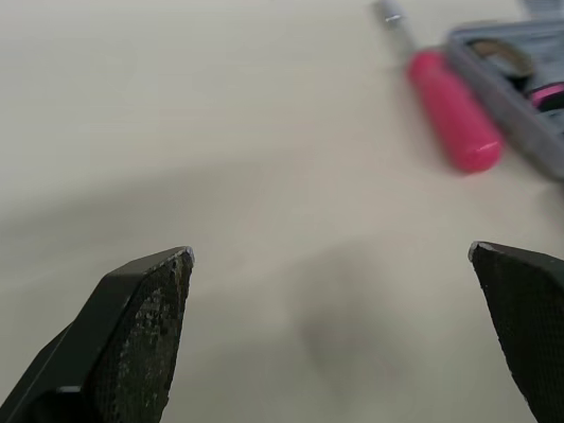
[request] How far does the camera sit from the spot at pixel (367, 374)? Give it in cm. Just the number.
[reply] 12.5
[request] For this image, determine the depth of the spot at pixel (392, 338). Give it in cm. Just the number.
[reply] 13.2
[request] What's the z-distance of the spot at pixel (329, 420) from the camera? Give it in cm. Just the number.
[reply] 11.4
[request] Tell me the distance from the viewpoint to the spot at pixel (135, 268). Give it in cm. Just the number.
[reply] 7.8
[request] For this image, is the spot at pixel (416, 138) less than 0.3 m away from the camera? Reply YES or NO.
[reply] YES.
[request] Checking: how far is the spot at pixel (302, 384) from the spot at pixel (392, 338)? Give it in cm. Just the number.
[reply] 3.3
